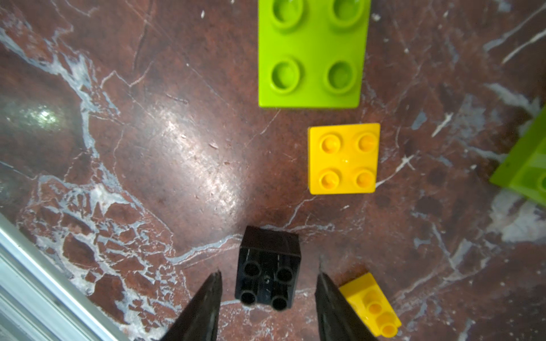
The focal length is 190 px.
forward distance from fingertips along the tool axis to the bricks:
0.9 inches
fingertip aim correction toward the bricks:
right: 1.4 inches, then up: 2.0 inches
